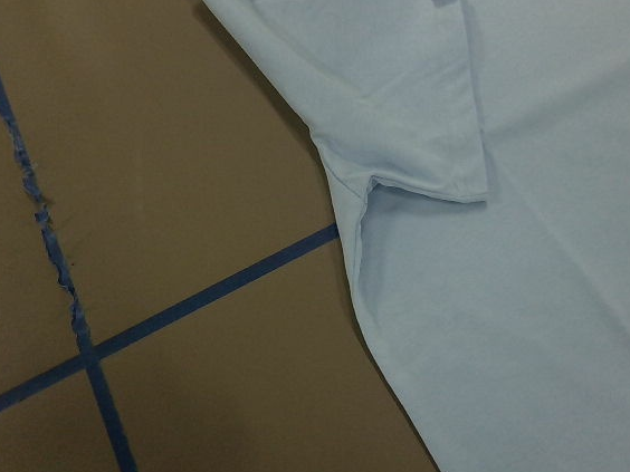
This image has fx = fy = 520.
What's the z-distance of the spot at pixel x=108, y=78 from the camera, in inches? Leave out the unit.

16.0

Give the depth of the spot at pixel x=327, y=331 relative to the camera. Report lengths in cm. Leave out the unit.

32.8

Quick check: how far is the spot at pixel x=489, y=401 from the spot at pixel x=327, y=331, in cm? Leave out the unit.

10.4

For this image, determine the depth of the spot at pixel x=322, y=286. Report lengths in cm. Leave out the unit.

33.7

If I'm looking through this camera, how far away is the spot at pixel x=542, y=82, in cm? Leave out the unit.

36.7

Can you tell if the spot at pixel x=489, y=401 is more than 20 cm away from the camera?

yes

